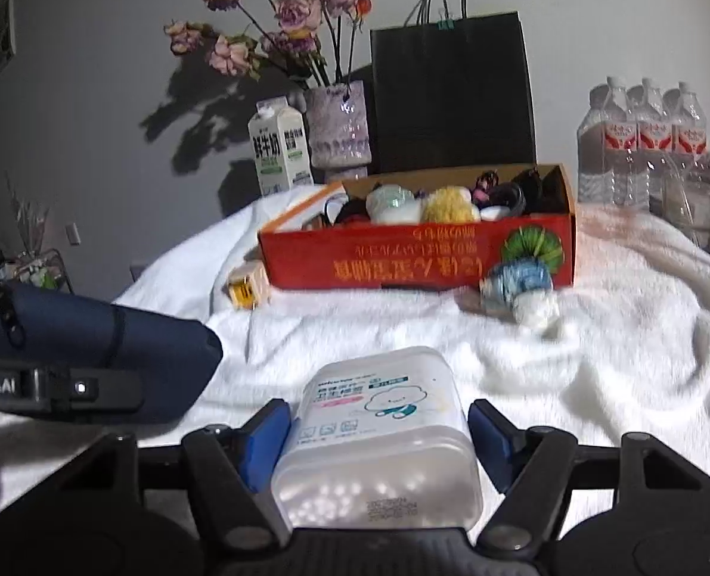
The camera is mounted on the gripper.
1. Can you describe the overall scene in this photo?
A gripper is around a translucent plastic container above a surface covered with a white cloth. Behind it are an open red box full of assorted items, a carton, a vase of flowers, a dark bag and some clear bottles. A dark blue object lies on the left, and a plain gray wall forms the backdrop.
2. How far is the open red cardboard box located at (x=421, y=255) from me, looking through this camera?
approx. 41.0 cm
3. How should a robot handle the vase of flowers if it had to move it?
It should grip the vase itself firmly but gently and keep it upright, without squeezing the flower stems.
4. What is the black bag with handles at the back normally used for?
It is normally used for carrying purchases or gifts.
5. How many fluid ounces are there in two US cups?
Two US cups hold 16 US fluid ounces.
